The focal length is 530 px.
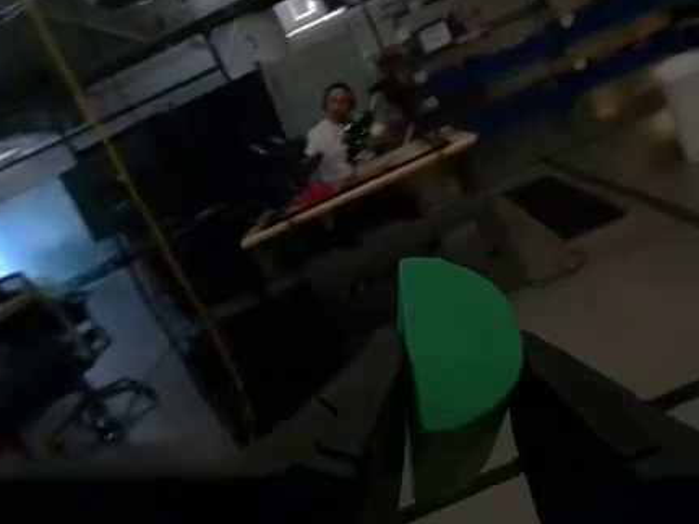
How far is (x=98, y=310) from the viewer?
12.576ft

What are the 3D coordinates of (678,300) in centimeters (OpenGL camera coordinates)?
(135.3, -16.0, -199.4)

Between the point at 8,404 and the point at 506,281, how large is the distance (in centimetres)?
269.6

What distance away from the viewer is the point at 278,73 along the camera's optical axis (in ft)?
11.868

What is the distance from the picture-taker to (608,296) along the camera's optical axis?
7.422 ft

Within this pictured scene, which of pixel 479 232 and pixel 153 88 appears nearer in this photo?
pixel 479 232

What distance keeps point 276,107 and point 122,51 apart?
3.771 ft

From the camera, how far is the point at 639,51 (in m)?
3.622

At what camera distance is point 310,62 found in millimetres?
3640

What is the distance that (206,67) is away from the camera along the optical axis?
382.9 centimetres

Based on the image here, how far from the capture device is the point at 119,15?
3.745 metres

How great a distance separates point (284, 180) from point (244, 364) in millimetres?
1178

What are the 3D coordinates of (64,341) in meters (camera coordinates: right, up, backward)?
(-1.746, -0.493, -3.489)

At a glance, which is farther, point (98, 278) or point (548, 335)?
point (98, 278)

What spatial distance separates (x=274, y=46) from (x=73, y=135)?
4.796 feet

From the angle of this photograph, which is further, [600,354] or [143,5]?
[143,5]

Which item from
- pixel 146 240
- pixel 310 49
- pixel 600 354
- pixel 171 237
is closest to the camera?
pixel 600 354

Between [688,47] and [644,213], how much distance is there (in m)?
1.273

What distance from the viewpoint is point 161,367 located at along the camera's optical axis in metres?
3.917

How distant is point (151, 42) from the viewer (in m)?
3.794

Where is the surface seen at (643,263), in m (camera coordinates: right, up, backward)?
(1.417, -0.008, -2.368)

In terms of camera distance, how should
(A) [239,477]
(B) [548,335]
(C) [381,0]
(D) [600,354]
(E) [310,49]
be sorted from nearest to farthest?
(A) [239,477] → (D) [600,354] → (B) [548,335] → (E) [310,49] → (C) [381,0]

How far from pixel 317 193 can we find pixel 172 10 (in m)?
1.958
